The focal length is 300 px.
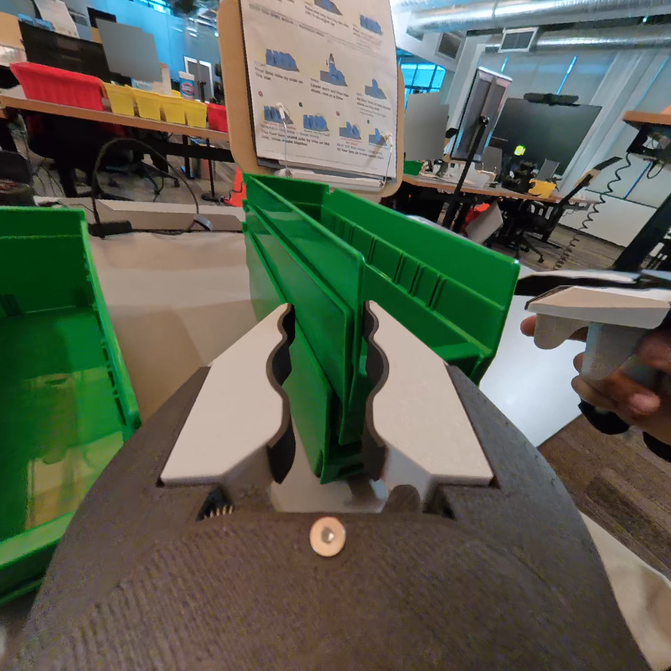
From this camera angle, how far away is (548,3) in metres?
4.234

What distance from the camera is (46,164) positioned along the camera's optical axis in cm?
238.4

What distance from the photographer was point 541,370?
41.4 cm

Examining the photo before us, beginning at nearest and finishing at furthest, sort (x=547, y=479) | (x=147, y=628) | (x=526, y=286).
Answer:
1. (x=147, y=628)
2. (x=547, y=479)
3. (x=526, y=286)

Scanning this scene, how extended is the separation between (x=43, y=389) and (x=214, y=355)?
0.133 meters

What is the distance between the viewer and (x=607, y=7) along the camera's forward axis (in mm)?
3847

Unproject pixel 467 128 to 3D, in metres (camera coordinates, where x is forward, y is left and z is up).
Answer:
(1.318, -0.587, 0.924)

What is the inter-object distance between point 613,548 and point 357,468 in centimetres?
31.1

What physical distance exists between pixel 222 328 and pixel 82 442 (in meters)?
0.169

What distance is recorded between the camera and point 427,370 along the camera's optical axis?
93 mm

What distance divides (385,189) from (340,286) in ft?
1.712

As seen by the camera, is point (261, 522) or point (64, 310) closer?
point (261, 522)

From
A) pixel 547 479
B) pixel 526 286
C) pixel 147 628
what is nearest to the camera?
pixel 147 628

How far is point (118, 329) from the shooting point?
1.020 feet

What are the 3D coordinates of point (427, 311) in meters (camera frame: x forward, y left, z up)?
(0.215, -0.066, 0.018)

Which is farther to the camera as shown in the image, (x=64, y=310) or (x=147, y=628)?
(x=64, y=310)

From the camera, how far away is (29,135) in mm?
1577

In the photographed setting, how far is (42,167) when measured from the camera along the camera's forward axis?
2.343 meters

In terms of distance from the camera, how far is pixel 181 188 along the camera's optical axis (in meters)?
3.239

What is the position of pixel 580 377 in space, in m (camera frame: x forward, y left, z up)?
(0.239, -0.197, -0.033)

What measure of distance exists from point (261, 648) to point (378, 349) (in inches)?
3.03

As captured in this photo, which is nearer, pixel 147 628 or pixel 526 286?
pixel 147 628

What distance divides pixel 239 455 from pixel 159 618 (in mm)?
29
